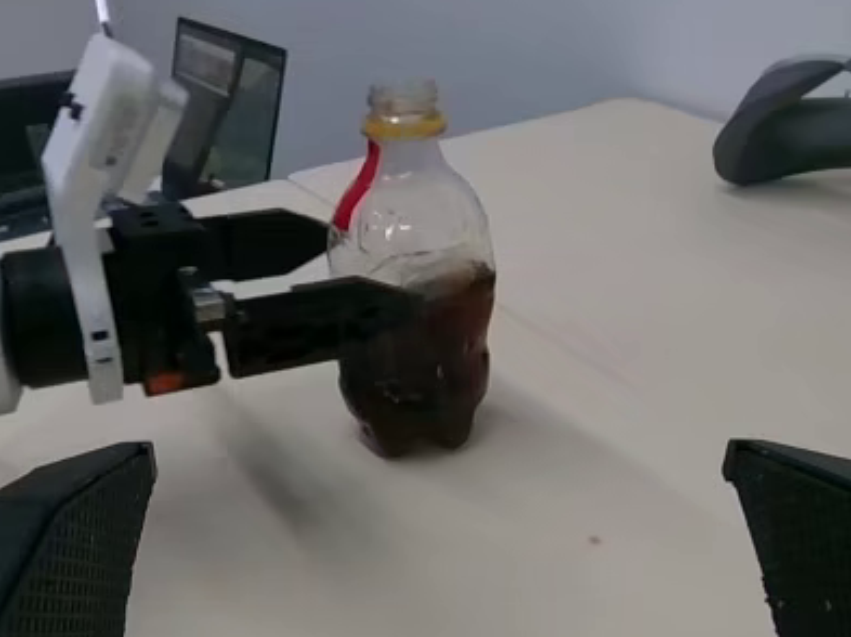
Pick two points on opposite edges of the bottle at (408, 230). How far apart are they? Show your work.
True size ≈ 14.4 cm
Edge pixels: (394, 88), (429, 444)
Size in the image = √((429 - 394)² + (444 - 88)²) = 358 px
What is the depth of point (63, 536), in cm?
7.6
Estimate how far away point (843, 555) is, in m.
0.080
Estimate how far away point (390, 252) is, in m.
0.310
